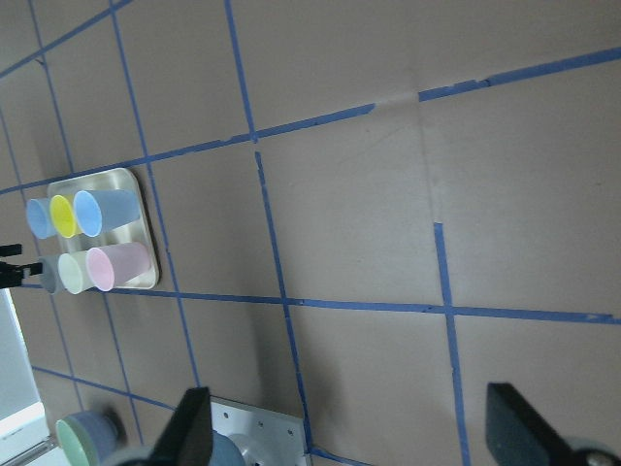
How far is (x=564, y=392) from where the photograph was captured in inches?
18.41

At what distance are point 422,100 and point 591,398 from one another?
0.350 m

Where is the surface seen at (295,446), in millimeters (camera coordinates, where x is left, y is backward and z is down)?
(27, -706, 333)

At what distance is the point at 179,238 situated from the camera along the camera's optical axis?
75.6 cm

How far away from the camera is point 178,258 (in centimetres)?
77.2

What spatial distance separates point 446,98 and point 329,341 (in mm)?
351

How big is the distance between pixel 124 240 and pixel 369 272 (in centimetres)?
49.7

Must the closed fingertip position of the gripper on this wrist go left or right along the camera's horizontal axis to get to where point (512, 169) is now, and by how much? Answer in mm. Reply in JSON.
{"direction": "right", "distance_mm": 186}

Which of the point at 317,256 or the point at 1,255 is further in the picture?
the point at 1,255

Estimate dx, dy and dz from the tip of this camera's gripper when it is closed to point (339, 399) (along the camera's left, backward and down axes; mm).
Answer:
(-26, -482, 179)

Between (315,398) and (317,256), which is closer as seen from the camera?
(317,256)

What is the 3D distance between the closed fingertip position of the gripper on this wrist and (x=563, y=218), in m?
0.361

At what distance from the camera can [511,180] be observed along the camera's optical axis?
0.448 m

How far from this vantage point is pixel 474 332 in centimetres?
50.6

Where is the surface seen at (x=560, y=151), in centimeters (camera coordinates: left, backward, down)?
(-23.0, -41.9, -7.5)

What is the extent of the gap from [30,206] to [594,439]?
0.948 m

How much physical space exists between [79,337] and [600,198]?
3.459ft

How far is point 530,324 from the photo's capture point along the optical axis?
471 mm

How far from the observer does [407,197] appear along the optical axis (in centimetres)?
51.4

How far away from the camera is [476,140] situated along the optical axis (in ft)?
1.502

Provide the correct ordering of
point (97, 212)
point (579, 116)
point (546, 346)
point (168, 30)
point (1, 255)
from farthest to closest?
point (1, 255) > point (97, 212) > point (168, 30) > point (546, 346) > point (579, 116)

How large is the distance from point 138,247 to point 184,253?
104 millimetres

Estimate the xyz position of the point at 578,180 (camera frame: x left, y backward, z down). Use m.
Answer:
(-0.246, -0.416, -0.049)

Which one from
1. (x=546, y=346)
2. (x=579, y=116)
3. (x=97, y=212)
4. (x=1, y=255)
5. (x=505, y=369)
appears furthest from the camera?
(x=1, y=255)

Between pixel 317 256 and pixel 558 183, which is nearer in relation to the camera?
pixel 558 183

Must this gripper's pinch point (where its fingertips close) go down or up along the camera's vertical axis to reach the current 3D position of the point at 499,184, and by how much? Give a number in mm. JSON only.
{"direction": "up", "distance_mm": 106}

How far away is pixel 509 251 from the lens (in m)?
0.465
